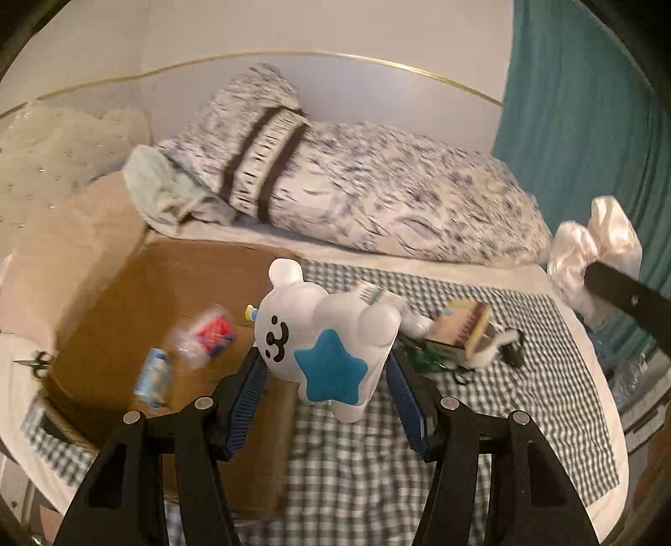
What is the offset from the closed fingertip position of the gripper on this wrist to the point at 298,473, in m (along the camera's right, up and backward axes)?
(-0.030, -0.173, -0.104)

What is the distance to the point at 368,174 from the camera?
55.2cm

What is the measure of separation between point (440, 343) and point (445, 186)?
1.634 feet

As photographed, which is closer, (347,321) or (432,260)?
(347,321)

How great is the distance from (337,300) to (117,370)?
1.041 ft

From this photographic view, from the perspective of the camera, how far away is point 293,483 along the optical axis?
0.225 meters

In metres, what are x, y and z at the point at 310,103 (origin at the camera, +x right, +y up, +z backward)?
(-0.071, 0.877, -1.008)

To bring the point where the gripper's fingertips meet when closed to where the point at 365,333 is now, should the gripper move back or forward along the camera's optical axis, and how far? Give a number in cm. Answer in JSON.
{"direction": "back", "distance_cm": 4.8}

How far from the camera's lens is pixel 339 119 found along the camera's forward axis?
104.6 cm

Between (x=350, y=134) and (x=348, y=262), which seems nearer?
(x=348, y=262)

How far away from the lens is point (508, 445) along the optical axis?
0.170 ft

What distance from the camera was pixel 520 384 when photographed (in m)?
0.337

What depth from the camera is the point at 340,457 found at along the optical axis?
25.4 cm

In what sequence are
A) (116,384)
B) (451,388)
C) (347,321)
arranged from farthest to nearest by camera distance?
(451,388)
(116,384)
(347,321)

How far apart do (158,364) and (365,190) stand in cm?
51.1

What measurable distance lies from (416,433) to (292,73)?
1.366m

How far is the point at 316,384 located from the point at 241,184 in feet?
1.701

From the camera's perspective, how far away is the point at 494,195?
0.639 m

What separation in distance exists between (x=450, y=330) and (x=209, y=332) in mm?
338

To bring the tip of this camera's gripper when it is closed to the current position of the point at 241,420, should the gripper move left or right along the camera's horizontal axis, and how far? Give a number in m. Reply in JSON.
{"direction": "left", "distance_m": 0.029}

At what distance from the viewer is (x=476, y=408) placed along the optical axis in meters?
0.312

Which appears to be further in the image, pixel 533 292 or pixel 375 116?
pixel 375 116

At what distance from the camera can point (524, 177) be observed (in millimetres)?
1073

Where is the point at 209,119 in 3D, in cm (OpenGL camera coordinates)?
(-37.0, 53.8, -63.6)

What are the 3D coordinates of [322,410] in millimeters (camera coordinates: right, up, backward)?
(-5, -156, -302)

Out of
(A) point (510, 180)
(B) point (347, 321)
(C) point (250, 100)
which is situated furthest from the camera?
(A) point (510, 180)

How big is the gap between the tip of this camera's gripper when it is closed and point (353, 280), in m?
0.390
